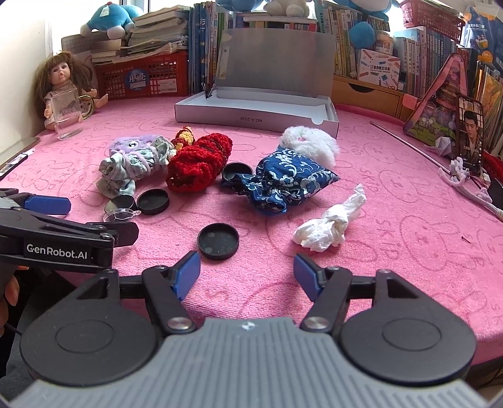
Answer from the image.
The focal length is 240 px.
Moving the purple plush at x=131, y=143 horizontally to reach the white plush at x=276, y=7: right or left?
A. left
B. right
B. right
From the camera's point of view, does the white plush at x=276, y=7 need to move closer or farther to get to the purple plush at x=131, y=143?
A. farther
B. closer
B. closer
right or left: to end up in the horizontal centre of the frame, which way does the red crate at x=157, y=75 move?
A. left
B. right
B. right
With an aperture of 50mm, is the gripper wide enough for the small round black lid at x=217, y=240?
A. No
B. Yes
B. Yes
